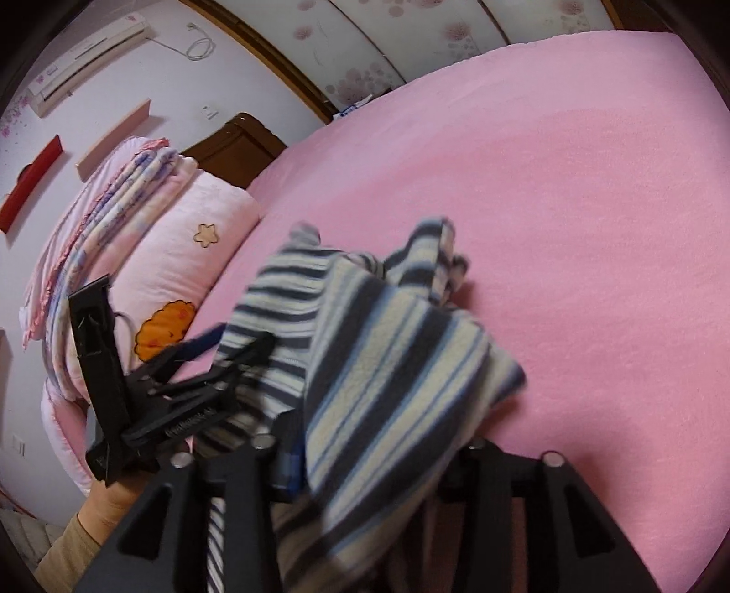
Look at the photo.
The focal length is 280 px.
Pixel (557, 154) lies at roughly 17.2 centimetres from the camera.
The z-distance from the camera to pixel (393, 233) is 25.5 centimetres.
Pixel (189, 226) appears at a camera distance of 53.4 centimetres.
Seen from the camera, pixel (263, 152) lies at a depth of 127.7 centimetres.
